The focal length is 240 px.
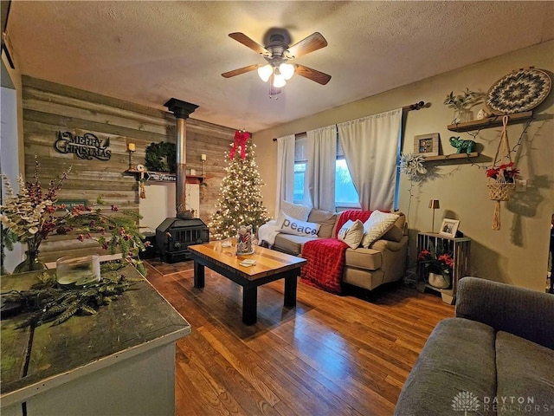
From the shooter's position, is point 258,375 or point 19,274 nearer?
point 19,274

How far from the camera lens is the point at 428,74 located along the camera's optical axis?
2846 mm

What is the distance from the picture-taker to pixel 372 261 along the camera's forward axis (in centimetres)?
252

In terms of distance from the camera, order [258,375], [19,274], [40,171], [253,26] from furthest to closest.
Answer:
[40,171]
[253,26]
[258,375]
[19,274]

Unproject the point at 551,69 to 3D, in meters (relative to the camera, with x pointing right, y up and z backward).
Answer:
(2.54, 1.27, -2.23)

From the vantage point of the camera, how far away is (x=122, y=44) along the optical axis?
2398mm

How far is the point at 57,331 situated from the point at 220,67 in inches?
113

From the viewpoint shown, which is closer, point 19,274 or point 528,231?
point 19,274

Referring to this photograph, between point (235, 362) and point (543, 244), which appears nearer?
point (235, 362)

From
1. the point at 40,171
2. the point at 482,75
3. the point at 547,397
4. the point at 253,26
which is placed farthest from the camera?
the point at 40,171

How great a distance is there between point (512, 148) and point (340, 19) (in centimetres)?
211

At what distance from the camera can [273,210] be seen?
17.0ft

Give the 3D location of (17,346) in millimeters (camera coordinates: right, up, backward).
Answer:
(-662, -353, -617)

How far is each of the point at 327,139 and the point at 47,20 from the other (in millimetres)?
3430

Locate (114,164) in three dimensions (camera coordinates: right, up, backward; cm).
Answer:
(-258, 69, -384)

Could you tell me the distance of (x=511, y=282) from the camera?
96.0 inches

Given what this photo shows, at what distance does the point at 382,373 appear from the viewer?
5.01 feet

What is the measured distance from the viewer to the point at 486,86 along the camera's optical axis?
8.40 feet

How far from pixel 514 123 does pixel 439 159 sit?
2.26 ft

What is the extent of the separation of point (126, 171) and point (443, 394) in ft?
14.8

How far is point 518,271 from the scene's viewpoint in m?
2.40

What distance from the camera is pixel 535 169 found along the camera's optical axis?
2312 millimetres

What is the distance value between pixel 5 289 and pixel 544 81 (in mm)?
3993
